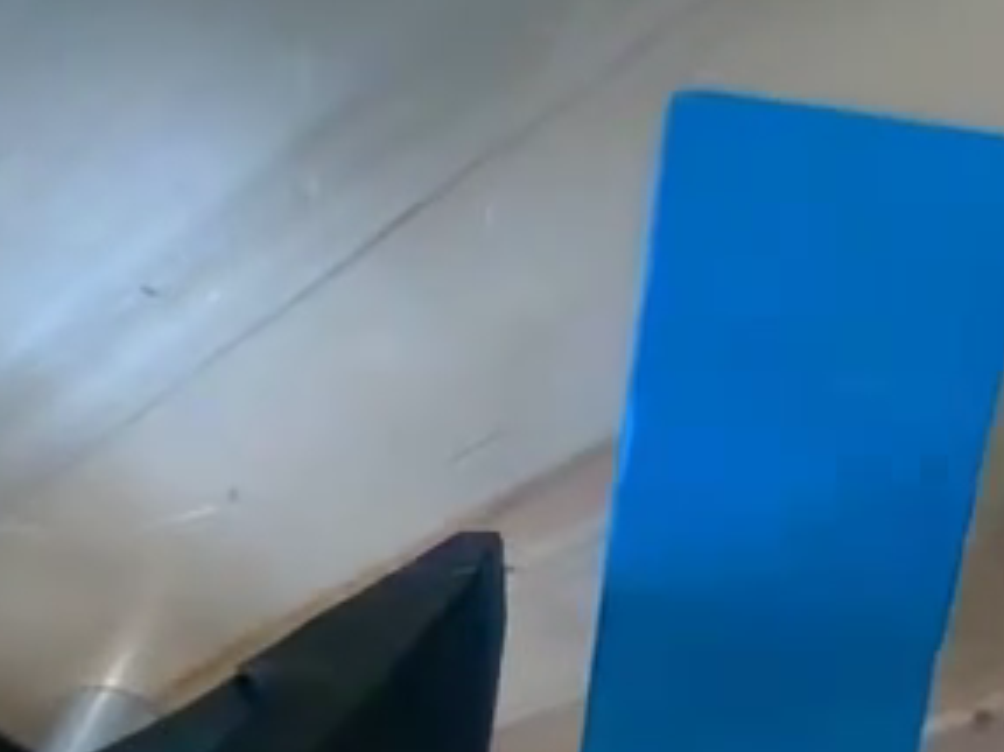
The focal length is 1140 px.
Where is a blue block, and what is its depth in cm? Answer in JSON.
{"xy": [844, 222], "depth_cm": 8.8}
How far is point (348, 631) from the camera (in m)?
0.081
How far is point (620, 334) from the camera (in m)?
0.098
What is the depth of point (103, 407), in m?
0.106
